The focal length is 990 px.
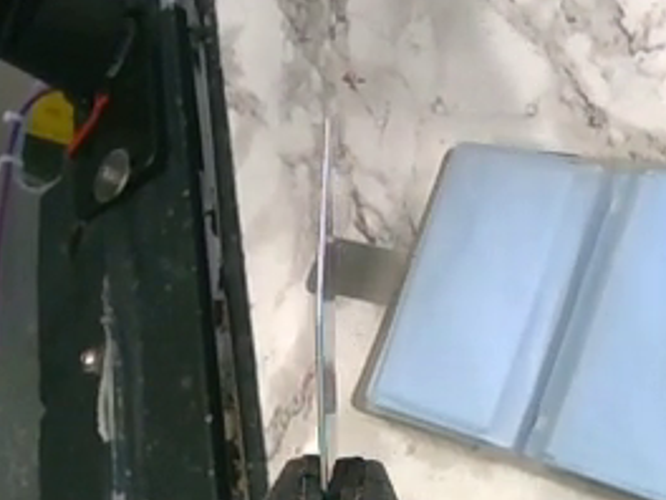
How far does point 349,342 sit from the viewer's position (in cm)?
38.0

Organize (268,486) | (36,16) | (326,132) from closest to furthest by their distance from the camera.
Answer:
1. (268,486)
2. (326,132)
3. (36,16)

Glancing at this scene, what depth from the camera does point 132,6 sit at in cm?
57.2

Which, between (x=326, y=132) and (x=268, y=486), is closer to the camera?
(x=268, y=486)

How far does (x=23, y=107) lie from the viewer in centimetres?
63.7

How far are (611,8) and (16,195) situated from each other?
15.84 inches

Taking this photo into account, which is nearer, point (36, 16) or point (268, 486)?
point (268, 486)

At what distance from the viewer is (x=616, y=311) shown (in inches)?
11.60

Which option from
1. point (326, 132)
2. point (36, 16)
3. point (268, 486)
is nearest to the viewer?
point (268, 486)

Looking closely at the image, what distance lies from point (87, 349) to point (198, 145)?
0.384ft

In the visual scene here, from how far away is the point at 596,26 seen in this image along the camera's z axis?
13.81 inches

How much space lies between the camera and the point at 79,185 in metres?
0.560

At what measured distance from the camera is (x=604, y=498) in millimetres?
283

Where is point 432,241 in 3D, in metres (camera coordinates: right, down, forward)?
(0.036, -0.003, 0.352)

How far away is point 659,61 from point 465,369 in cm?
12.0

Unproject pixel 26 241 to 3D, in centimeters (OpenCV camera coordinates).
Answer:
(-17.9, -0.4, 59.2)

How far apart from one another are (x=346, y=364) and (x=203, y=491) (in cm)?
8.9

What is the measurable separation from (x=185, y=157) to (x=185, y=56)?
6.4 centimetres

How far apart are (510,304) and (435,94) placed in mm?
109

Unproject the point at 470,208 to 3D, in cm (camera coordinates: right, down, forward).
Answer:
(4.9, -1.4, 35.0)

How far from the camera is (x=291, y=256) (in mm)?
423

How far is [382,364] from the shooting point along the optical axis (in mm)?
348
